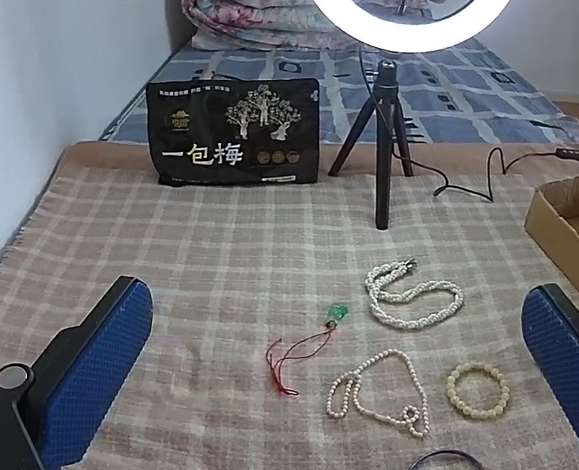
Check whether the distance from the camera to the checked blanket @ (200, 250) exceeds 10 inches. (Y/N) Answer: Y
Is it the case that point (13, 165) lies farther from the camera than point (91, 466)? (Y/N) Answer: Y
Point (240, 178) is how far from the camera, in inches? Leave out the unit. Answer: 24.2
